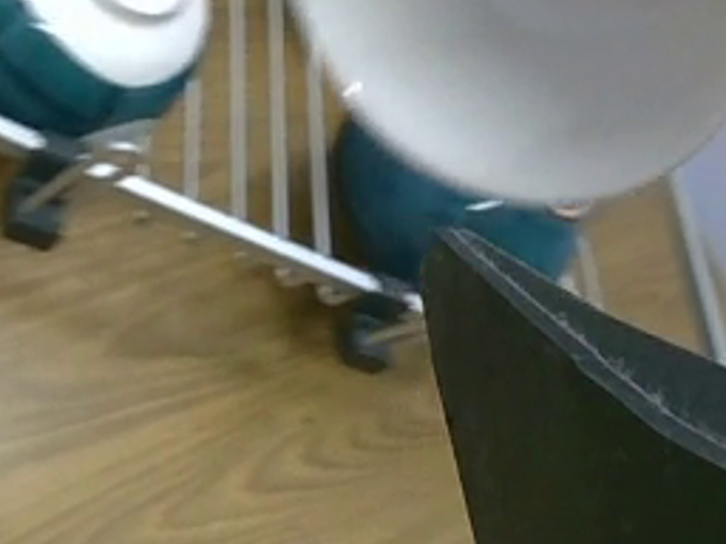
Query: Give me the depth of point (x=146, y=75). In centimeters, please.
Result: Approx. 35.9 centimeters.
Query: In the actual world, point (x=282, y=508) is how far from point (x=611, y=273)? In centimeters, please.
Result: Approx. 33.3 centimeters.
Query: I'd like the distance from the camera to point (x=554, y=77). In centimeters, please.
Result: Approx. 27.9 centimeters.
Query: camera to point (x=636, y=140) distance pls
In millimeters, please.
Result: Approx. 265 millimeters.
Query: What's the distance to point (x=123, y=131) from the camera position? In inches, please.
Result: Approx. 14.6 inches.
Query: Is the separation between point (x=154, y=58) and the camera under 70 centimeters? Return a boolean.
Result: True
